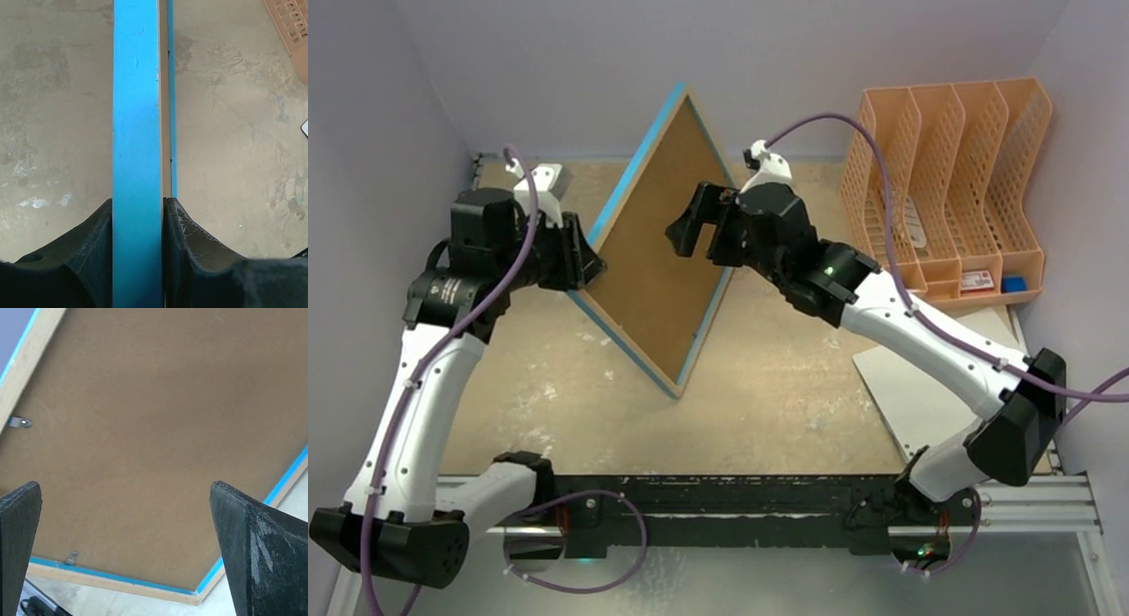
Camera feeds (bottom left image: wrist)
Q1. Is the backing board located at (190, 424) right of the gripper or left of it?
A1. Right.

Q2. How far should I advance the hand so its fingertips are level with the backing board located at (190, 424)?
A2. 112 millimetres.

